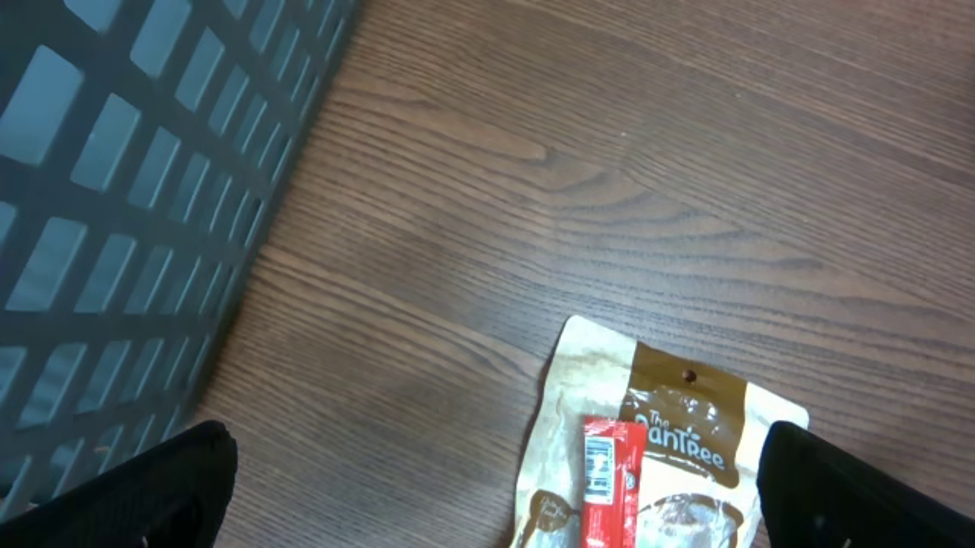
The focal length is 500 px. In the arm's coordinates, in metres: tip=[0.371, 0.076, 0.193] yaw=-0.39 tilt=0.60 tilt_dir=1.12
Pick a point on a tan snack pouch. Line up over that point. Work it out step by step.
Tan snack pouch: at (709, 413)
Spot straight below the gripper: (472, 382)
Error right in the image: about 0.133 m
Error up in the image: about -0.016 m
Image right, in the arm's axes = (cos(yaw), sin(yaw)) = (cos(-0.39), sin(-0.39)) = (0.925, -0.380)
Image up, in the arm's axes = (-sin(yaw), cos(yaw)) = (0.380, 0.925)
Move = error right * image right + error up * image up = 0.133 * (0.925, -0.380) + (-0.016) * (0.380, 0.925) = (0.117, -0.065) m
Goal = tip + move = (0.371, 0.076) + (0.117, -0.065) = (0.488, 0.011) m
Distance to move = sqrt(0.117^2 + (-0.065)^2) = 0.134 m
Already lined up (within 0.02 m)? 0.134 >= 0.02, so no
